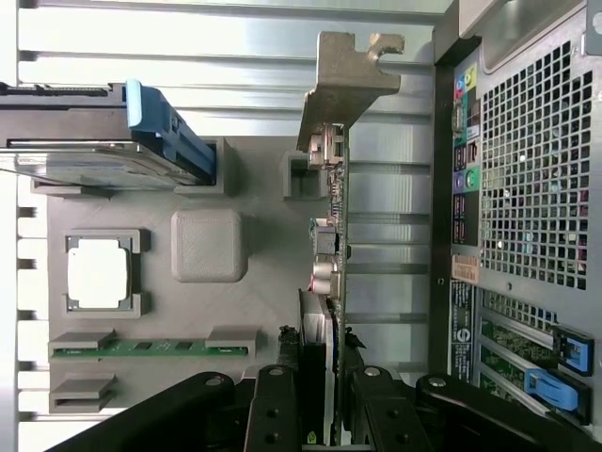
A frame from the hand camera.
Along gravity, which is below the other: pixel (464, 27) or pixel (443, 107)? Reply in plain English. Of pixel (464, 27) and pixel (443, 107), pixel (443, 107) is lower.
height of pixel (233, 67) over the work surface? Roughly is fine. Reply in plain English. Measured up from the work surface, pixel (233, 67) is at 0 inches.
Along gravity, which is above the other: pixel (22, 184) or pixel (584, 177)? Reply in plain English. Of pixel (22, 184) and pixel (584, 177), pixel (584, 177) is higher.
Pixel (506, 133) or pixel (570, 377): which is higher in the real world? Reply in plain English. Of pixel (506, 133) and pixel (570, 377), pixel (570, 377) is higher.
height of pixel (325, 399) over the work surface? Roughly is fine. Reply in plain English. Measured up from the work surface, pixel (325, 399) is at 7 inches.
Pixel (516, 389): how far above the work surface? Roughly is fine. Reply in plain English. Measured up from the work surface, pixel (516, 389) is at 3 inches.
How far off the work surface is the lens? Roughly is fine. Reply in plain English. The lens's height over the work surface is 12 inches.
